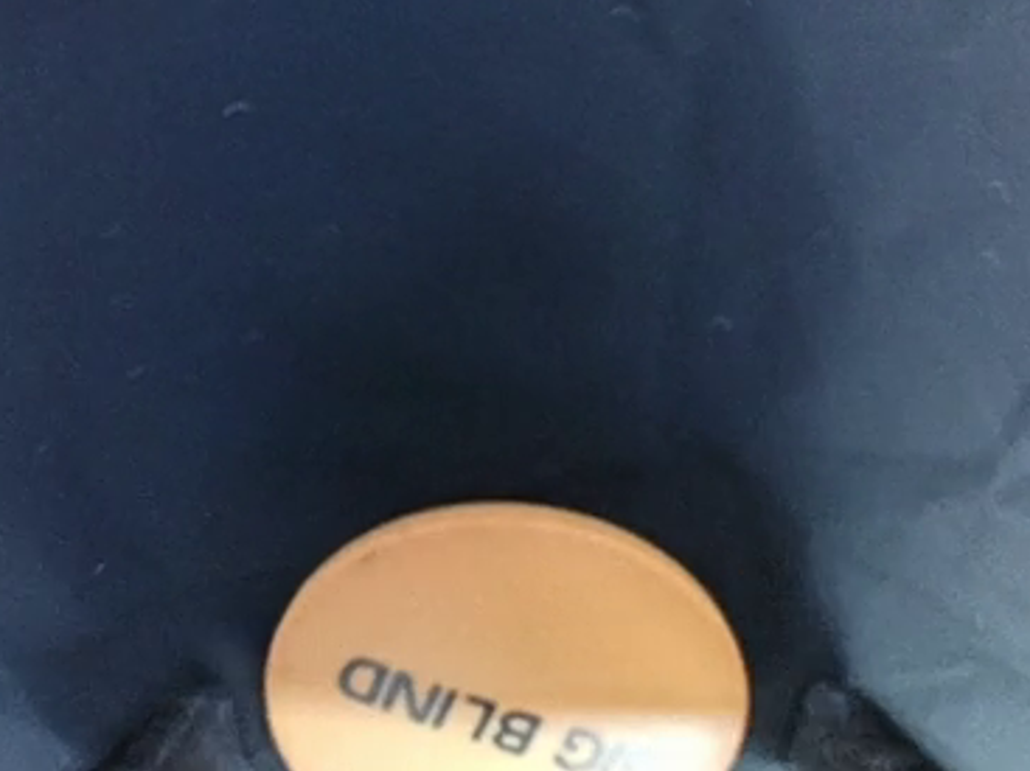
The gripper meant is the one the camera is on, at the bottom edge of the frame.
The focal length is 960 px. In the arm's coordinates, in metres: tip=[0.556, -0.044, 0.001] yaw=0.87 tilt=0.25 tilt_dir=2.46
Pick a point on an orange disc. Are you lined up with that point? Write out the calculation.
Orange disc: at (509, 693)
Spot straight below the gripper: (515, 739)
Error right in the picture ≈ 0.000 m
Error up in the picture ≈ 0.011 m
Picture right, in the arm's axes = (cos(yaw), sin(yaw)) = (cos(0.87), sin(0.87)) = (0.645, 0.764)
Picture up, in the arm's axes = (-sin(yaw), cos(yaw)) = (-0.764, 0.645)
Move = error right × picture right + error up × picture up = 0.000 × (0.645, 0.764) + 0.011 × (-0.764, 0.645) = (-0.008, 0.007) m
New position = tip + move = (0.556, -0.044) + (-0.008, 0.007) = (0.548, -0.037) m
Length of the move = √((-0.008)² + 0.007²) = 0.011 m
Lined up (within 0.02 m)? 0.011 < 0.02, so yes
